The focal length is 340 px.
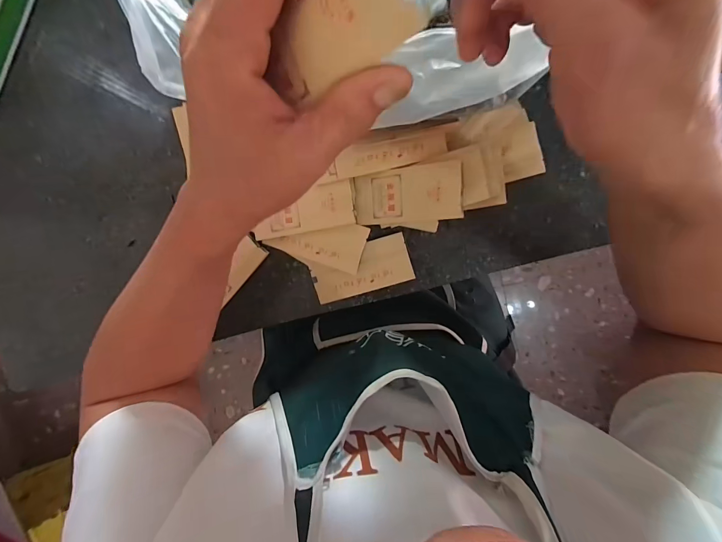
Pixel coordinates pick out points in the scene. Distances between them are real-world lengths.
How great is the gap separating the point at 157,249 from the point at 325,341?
250 mm

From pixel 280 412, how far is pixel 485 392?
17.1 cm

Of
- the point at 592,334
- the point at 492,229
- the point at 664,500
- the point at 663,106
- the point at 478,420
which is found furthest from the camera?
the point at 592,334

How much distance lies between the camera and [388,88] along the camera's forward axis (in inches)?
5.31

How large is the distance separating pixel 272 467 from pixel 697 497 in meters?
0.246

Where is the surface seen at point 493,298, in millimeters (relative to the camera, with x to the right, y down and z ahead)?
(186, 38, 480)

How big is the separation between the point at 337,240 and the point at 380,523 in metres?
0.244

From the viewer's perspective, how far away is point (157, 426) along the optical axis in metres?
0.257

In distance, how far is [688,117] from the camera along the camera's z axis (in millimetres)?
122

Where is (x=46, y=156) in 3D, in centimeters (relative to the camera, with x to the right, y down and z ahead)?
(-35.3, -12.9, 38.3)

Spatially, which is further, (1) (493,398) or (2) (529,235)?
(2) (529,235)

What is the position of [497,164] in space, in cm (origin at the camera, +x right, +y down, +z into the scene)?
(12.9, -10.1, 32.1)

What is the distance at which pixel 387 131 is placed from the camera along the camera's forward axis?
31.3cm

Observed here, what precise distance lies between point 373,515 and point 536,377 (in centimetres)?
112.8

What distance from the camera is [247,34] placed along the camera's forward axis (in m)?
0.124

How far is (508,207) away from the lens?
360 mm

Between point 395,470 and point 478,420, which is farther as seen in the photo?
point 478,420

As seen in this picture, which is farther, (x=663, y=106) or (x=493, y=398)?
(x=493, y=398)

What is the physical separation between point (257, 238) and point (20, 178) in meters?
0.286

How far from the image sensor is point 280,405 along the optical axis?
290 mm

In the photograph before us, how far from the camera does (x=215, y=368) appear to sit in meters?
1.202

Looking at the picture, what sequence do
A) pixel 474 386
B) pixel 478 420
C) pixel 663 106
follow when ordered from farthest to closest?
pixel 474 386, pixel 478 420, pixel 663 106

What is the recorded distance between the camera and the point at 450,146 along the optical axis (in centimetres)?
34.8
